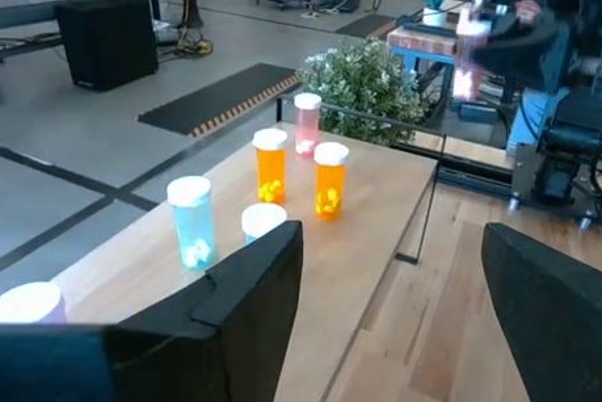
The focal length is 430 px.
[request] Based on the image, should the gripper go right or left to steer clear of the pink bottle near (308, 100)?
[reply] Right.
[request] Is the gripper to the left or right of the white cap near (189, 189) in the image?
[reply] Right.
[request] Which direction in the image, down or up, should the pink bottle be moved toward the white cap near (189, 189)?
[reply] Down.
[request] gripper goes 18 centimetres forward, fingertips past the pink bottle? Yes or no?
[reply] No.
